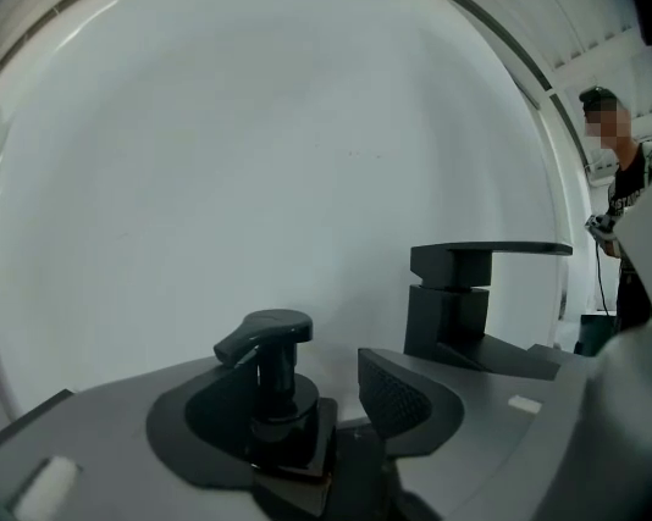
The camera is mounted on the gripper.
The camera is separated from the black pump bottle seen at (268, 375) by 8 cm.
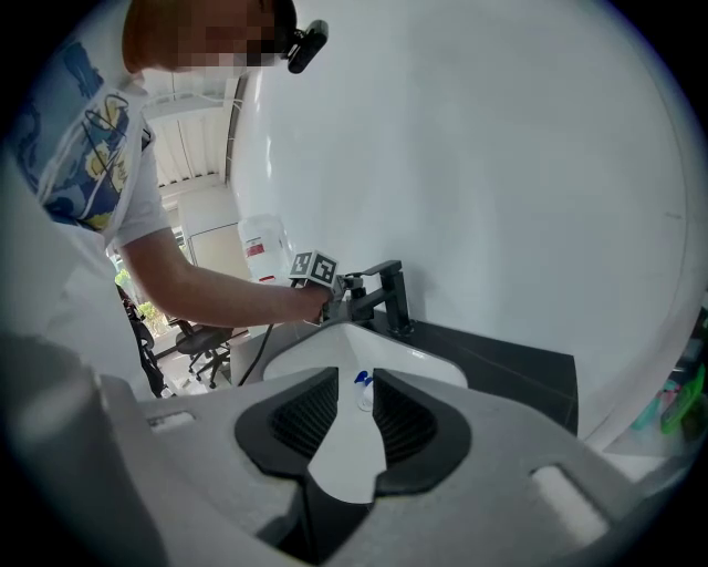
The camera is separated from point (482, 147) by 20 cm.
